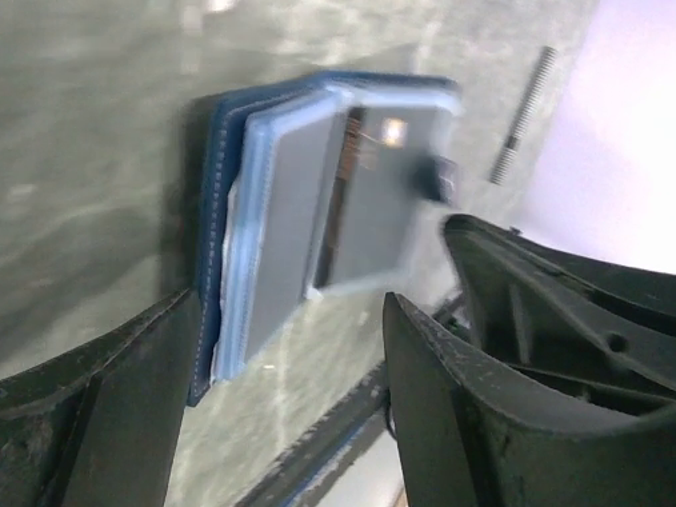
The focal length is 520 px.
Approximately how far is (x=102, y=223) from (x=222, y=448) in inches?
6.24

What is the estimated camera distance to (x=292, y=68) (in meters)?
0.180

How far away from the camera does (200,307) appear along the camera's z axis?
0.147 metres

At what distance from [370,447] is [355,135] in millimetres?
394

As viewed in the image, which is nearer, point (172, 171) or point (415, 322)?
point (415, 322)

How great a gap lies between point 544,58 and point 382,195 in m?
0.337

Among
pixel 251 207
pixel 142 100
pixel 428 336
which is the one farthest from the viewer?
pixel 251 207

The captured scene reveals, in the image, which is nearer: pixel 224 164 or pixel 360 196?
pixel 224 164

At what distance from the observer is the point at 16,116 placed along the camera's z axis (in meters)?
0.107

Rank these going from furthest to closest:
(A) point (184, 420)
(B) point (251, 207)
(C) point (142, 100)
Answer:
(A) point (184, 420), (B) point (251, 207), (C) point (142, 100)

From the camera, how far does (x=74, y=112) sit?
0.118 meters

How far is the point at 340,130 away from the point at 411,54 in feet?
0.279

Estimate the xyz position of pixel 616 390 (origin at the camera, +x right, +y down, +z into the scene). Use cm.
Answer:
(11.5, 5.6, 22.2)

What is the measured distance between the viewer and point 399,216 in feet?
0.823

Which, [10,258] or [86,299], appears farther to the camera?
[86,299]

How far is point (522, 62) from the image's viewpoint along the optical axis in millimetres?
426

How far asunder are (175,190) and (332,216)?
76 millimetres

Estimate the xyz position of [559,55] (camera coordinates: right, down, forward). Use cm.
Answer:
(22.5, -20.1, 53.4)

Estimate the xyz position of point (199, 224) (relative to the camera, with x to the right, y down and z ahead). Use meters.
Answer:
(-0.042, -0.009, 0.156)

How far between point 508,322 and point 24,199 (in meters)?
0.205

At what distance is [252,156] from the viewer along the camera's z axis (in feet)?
0.490

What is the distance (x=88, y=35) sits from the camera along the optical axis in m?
0.113

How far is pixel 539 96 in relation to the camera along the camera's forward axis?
1.730 feet
